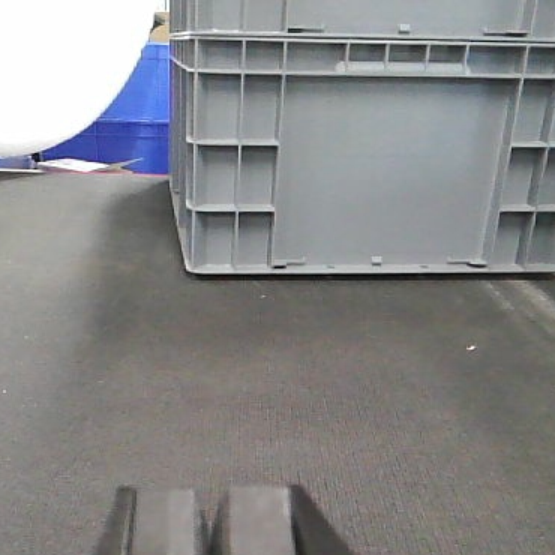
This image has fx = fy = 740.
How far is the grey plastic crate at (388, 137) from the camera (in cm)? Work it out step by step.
Real span: about 21.9 cm
Edges: (388, 42), (388, 272)
Apparent span = 272 - 42 = 230 px
Distance = focal length * real span / apparent span = 740 * 21.9 / 230 = 70.5 cm
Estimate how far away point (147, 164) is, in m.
1.617
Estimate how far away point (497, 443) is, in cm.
46.5
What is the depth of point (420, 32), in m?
0.686
